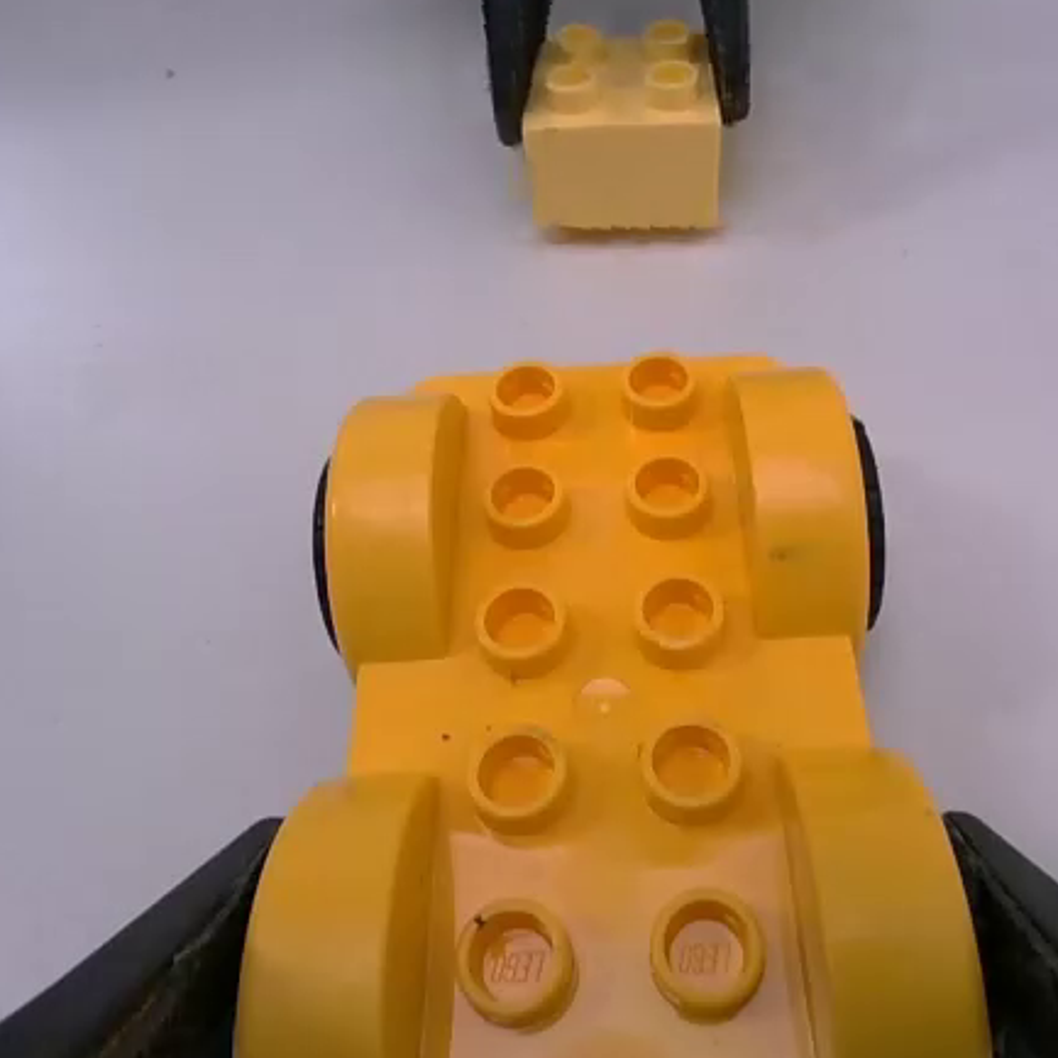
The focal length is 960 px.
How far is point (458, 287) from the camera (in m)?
0.172
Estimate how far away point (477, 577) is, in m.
0.102
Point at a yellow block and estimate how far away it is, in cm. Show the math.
Pixel: (624, 111)
Opposite edges: (524, 124), (719, 124)
Apparent size = 719 - 524 = 195 px
True size: about 3.3 cm
Distance from the camera = focal length * true size / apparent size = 960 * 3.3 / 195 = 16.2 cm
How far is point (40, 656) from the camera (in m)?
0.132
